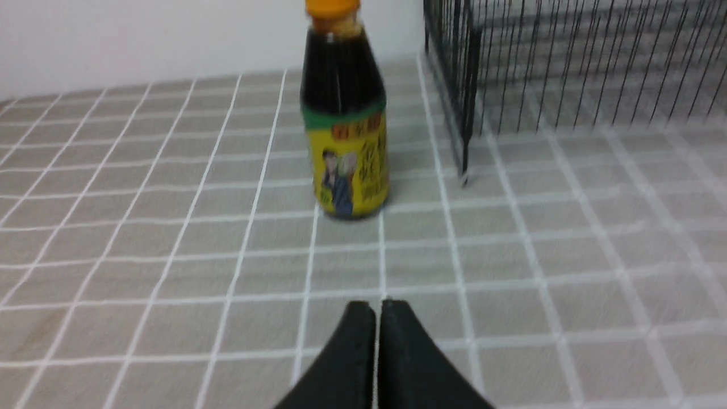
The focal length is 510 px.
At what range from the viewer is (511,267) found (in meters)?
0.33

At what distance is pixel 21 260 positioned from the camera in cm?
35.6

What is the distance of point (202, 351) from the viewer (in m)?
0.29

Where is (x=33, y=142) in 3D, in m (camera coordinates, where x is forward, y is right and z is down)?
(0.480, -0.310, -0.063)

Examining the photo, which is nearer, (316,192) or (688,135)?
(316,192)

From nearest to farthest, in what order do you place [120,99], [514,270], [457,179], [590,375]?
1. [590,375]
2. [514,270]
3. [457,179]
4. [120,99]

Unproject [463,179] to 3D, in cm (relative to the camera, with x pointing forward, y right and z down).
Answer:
(40.0, 7.6, -2.5)

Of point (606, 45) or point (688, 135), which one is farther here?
point (606, 45)

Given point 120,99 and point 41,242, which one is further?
point 120,99

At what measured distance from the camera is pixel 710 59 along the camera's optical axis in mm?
525

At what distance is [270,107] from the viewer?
511mm

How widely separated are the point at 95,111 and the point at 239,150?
181 millimetres

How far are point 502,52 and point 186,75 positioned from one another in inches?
13.71

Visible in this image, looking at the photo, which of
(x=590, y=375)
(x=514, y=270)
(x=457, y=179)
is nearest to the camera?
(x=590, y=375)

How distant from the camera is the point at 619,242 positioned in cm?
34.5

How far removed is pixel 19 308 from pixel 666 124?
0.51 m

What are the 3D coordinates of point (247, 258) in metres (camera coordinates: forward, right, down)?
(0.348, -0.080, 0.033)

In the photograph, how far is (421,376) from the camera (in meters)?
0.08

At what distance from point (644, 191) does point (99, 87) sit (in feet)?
1.77

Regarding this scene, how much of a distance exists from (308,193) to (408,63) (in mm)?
244

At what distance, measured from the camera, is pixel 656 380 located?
26.8cm

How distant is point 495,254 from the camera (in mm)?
342

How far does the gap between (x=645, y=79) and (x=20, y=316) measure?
1.827ft
